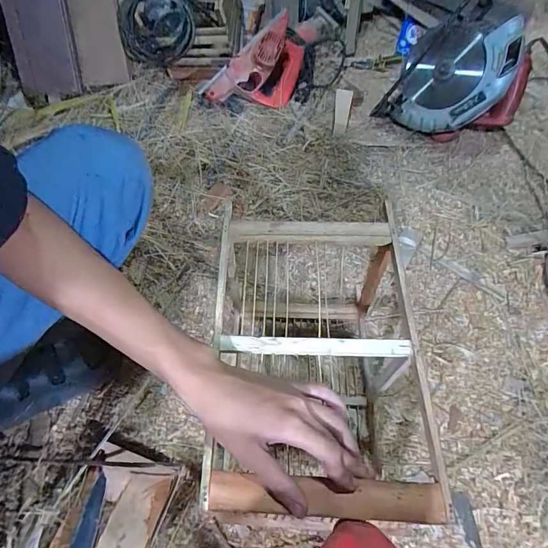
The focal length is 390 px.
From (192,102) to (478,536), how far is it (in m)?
0.972

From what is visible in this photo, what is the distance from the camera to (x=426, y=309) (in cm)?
68.5

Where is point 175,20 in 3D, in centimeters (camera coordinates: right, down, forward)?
(-21.5, -55.0, 82.2)

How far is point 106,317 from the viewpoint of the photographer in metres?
0.320

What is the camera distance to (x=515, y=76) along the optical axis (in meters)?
0.717

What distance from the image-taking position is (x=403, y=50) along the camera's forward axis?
40.27 inches

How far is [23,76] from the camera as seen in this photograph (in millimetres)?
887

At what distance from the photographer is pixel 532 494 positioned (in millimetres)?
534

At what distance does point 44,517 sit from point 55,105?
873 mm

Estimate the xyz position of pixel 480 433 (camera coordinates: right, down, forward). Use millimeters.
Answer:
(297, 229, 582)

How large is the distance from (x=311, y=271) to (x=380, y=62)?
0.660m

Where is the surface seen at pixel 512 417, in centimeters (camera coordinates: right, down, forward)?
(34.7, 20.9, 59.0)

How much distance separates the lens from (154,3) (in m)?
0.804

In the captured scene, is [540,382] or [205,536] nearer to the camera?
[205,536]

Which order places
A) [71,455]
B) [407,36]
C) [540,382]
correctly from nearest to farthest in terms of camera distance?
[71,455] → [540,382] → [407,36]

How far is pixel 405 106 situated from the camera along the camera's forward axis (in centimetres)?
81.6

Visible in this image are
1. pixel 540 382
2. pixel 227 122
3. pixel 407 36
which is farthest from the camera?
pixel 407 36

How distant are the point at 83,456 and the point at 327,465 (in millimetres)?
390

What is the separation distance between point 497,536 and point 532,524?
4.8 centimetres

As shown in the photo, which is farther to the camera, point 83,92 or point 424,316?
point 83,92

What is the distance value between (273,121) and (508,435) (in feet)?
2.509

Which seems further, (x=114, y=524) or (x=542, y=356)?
(x=542, y=356)

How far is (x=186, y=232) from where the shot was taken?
2.423ft
